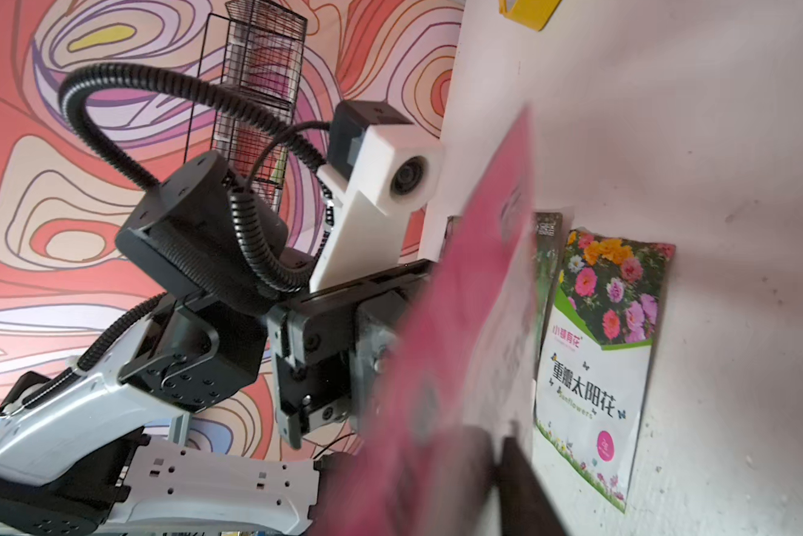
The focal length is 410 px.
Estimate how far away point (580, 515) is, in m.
0.072
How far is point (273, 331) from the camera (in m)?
0.193
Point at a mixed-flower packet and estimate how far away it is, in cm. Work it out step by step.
Position in the image: (606, 308)
Edges: (575, 469), (619, 239)
Size in the image = √((619 − 575)² + (469 − 239)²) = 234 px
Actual size ≈ 14.9 cm
Depth = focal length × actual size ÷ size in the image = 410 × 14.9 ÷ 234 = 26.1 cm
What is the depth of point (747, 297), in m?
0.192
